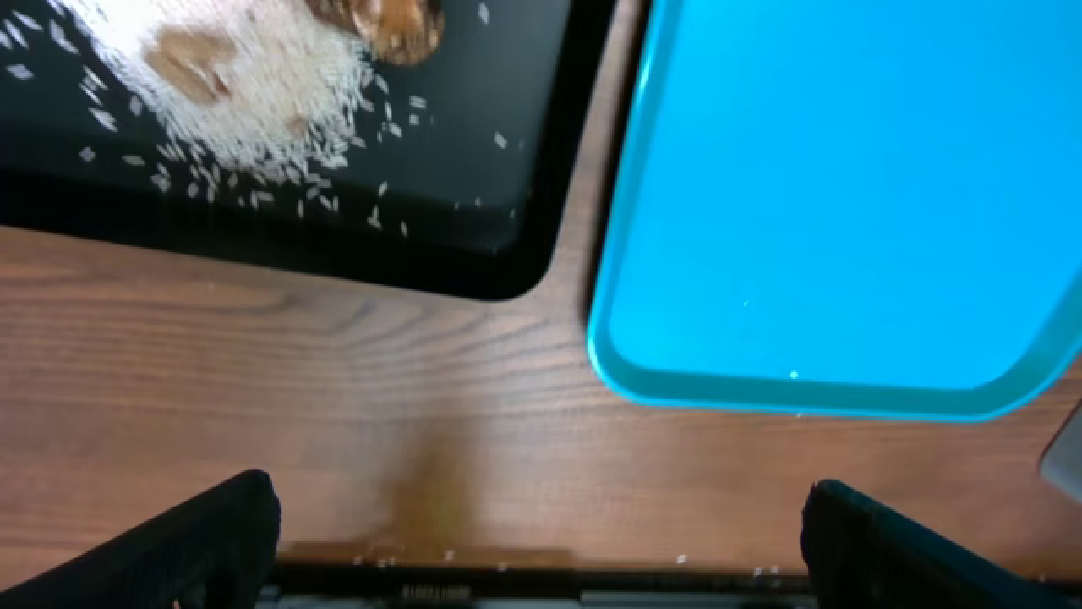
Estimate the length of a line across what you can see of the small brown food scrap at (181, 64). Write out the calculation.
Physical size: about 2.9 cm
Edges: (143, 58), (215, 70)
Size in pixels = sqrt((215 - 143)^2 + (70 - 58)^2) = 73 px
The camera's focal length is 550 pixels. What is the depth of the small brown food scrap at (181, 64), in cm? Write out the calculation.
Depth = focal length * physical size / size in pixels = 550 * 2.9 / 73 = 21.8 cm
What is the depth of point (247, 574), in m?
0.086
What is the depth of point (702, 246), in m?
0.286
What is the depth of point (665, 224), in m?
0.278
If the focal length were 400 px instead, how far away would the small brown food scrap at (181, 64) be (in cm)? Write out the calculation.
Depth = focal length * physical size / size in pixels = 400 * 2.9 / 73 = 15.9 cm
